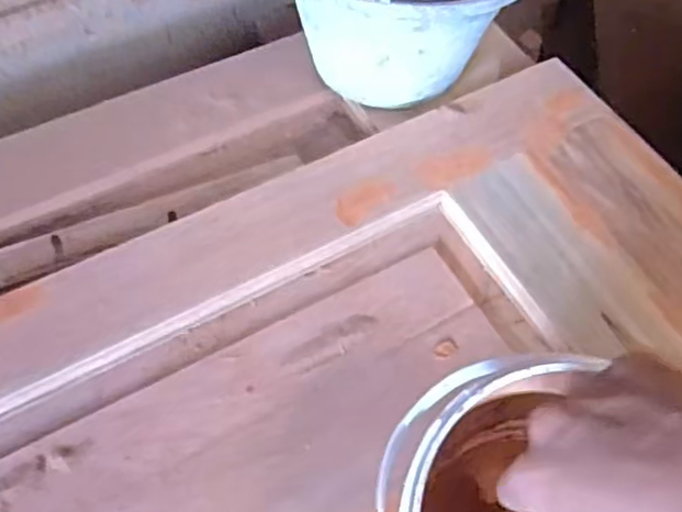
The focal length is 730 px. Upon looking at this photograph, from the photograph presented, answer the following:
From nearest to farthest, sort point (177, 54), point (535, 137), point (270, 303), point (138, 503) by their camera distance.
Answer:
point (138, 503) < point (270, 303) < point (535, 137) < point (177, 54)

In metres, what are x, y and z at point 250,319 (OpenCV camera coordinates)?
(-0.076, 0.053, 0.625)

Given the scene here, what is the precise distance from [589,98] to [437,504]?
46.9 centimetres

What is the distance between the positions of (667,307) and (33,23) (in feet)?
2.50

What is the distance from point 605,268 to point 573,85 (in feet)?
0.74

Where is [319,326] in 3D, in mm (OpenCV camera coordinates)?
(-17, 57, 601)

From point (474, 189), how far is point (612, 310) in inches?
6.40

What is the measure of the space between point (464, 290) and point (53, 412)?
34.2 cm

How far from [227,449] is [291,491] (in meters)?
0.06

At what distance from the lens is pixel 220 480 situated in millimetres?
530

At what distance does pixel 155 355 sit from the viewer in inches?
23.63

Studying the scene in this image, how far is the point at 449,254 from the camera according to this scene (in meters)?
0.64

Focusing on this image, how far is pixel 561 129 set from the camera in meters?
0.71

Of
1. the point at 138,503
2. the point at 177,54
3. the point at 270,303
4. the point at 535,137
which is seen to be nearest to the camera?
the point at 138,503

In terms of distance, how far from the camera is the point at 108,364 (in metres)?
0.60

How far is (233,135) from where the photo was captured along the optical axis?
765 millimetres

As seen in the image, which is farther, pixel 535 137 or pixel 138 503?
pixel 535 137

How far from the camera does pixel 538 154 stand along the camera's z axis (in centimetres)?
69.6

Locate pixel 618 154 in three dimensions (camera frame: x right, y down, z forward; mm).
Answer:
(272, -100, 694)

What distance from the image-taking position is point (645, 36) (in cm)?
116.0

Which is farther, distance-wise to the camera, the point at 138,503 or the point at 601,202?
the point at 601,202

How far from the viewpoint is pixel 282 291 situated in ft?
2.07

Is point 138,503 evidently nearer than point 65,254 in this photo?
Yes
